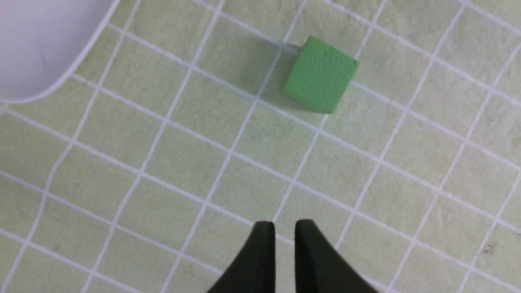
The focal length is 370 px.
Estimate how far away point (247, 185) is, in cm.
26.2
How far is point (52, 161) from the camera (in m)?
0.255
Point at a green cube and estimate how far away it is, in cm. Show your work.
Location: (324, 67)
Edges: (304, 104), (335, 49)
Size in pixels = √((335 − 304)² + (104 − 49)²) = 63 px
True size ≈ 3.7 cm
Depth = focal length × true size ÷ size in pixels = 370 × 3.7 ÷ 63 = 21.7 cm
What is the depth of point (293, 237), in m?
0.266
